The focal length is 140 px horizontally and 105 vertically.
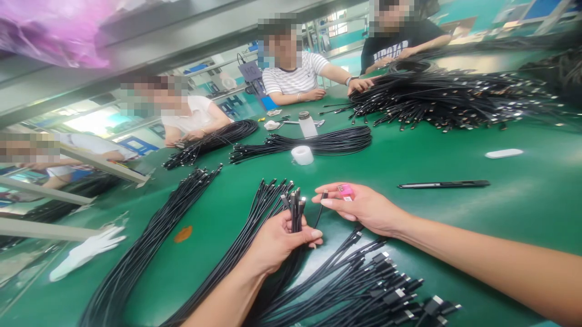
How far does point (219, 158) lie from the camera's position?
0.753 meters

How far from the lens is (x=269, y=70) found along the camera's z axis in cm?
96.0

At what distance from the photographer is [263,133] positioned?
2.722 ft

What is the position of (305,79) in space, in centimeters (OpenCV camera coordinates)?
(8.5, -79.2, 101.0)

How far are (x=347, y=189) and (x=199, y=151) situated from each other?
0.791 meters

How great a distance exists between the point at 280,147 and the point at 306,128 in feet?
0.448

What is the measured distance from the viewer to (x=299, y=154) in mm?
447

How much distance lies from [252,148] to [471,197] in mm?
648

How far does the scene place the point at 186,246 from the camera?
37.7 cm

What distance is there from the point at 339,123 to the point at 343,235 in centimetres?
61.6

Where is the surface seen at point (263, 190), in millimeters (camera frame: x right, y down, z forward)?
(-88, 100, 424)

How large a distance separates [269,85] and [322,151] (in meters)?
0.909

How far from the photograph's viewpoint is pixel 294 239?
9.00 inches

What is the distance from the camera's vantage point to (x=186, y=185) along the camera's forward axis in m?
0.509

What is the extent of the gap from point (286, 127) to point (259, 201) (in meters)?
0.552

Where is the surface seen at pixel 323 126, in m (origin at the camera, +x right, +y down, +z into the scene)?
(0.147, -0.248, 0.702)

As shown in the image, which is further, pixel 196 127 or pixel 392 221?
pixel 196 127

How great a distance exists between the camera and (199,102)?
98.2 cm

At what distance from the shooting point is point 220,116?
1018 millimetres
